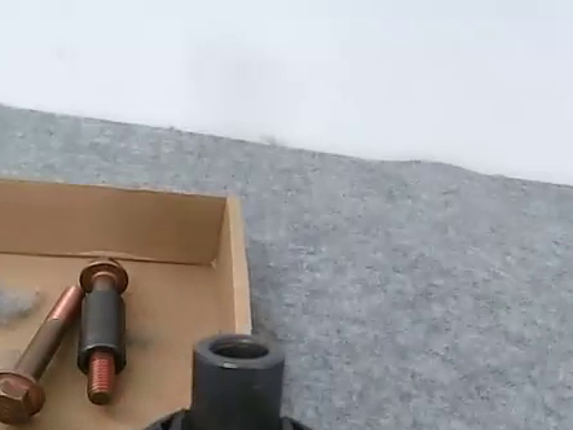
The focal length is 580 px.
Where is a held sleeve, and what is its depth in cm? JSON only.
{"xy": [234, 426], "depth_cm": 11.5}
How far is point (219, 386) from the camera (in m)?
0.113
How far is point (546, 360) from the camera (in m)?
0.320
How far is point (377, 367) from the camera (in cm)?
30.5
